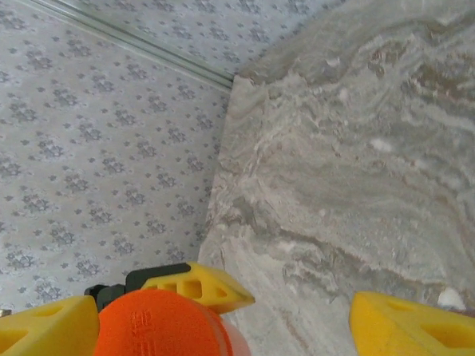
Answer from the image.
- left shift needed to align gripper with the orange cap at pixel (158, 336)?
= yes
